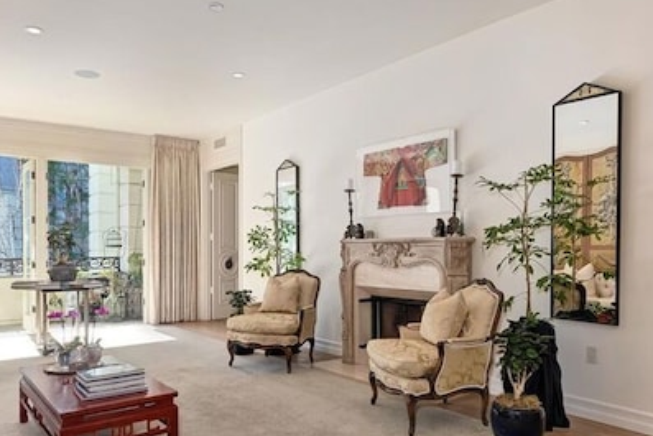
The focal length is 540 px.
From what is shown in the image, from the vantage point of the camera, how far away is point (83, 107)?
6775mm

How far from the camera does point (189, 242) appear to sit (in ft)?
27.9

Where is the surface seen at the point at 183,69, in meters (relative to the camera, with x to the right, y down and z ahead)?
(-1.39, -1.43, 5.43)

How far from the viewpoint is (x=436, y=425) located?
3459 mm

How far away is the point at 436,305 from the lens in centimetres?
369

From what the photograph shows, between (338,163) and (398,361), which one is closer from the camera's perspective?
(398,361)

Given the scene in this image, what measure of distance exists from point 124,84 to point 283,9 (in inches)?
99.8

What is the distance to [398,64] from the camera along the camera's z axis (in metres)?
5.21

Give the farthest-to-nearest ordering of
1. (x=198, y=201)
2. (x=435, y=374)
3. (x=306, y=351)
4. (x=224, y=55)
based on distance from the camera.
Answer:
(x=198, y=201) > (x=306, y=351) > (x=224, y=55) > (x=435, y=374)

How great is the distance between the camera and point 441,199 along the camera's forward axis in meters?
4.69

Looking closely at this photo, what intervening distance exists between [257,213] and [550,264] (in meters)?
4.31

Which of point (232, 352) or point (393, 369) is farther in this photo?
point (232, 352)

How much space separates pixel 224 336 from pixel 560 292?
4550 millimetres

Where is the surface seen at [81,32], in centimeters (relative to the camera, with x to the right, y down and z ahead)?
(-195, -146, 446)

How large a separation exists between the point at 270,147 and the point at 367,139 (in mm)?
1936

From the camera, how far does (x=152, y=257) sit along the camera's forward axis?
26.9ft

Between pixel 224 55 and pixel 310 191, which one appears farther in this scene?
pixel 310 191

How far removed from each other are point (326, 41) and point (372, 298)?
2.42 m

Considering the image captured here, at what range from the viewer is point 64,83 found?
19.0ft

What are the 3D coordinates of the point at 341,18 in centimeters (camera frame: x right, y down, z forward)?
(11, -150, 427)

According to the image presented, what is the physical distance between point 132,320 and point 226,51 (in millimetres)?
5191

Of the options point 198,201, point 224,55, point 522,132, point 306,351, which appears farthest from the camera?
point 198,201

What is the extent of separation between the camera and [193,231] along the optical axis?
8.56 m
